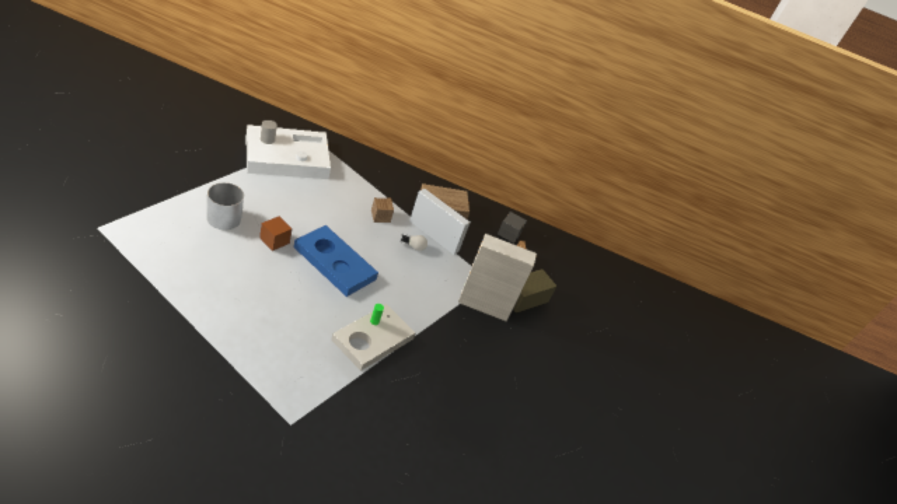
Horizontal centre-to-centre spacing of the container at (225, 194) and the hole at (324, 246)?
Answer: 5.8in.
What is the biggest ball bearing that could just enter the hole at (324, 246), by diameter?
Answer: 1.1in.
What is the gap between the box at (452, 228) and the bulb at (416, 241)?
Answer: 0.9in.
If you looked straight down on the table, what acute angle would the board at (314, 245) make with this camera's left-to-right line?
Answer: 42 deg.
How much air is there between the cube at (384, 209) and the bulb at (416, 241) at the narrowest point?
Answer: 1.5in.
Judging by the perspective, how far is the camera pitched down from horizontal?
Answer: 42 deg.
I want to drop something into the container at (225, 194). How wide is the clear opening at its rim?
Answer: 1.8in.
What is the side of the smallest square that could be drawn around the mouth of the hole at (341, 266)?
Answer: 0.9in.
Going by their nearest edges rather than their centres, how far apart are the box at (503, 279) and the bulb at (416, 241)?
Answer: 3.3in.
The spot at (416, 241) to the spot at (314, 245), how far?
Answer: 5.9in.
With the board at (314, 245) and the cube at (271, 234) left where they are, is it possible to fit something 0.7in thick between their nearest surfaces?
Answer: No.
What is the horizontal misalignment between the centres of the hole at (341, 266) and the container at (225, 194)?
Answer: 7.2in.
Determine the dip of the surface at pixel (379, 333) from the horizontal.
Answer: 1 deg.
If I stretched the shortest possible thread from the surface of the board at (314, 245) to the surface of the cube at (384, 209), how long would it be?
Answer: 3.1in.
